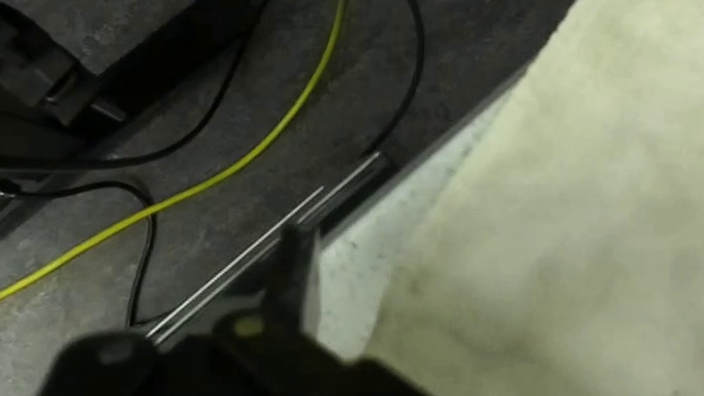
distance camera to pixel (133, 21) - 41.5 in
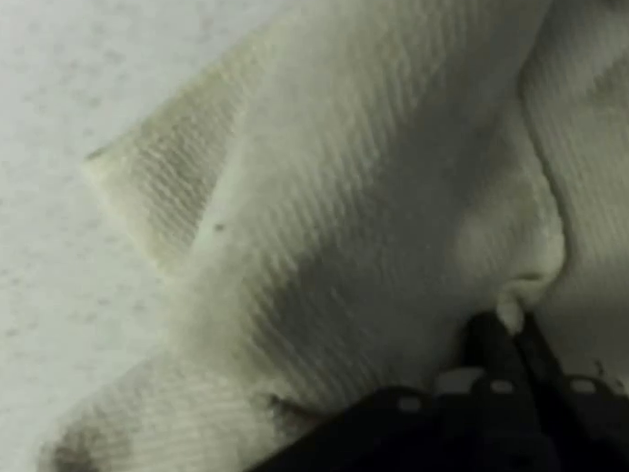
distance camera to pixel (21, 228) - 7.2 in
